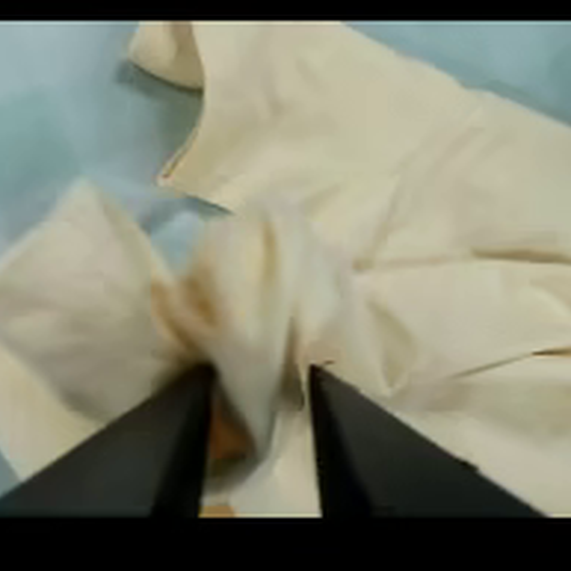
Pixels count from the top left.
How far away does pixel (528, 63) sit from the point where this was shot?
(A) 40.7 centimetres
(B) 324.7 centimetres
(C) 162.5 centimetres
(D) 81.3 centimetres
A
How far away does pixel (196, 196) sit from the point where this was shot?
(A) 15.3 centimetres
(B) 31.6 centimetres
B
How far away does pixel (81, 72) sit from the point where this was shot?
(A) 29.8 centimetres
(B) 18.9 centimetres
A
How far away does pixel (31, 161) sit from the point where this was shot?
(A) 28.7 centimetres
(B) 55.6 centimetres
A
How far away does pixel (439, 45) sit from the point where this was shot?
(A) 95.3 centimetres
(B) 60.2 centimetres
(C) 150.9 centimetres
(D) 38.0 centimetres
D
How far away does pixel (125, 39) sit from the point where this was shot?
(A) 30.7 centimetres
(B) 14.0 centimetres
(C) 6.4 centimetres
A
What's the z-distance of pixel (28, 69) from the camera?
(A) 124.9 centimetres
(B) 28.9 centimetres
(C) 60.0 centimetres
B
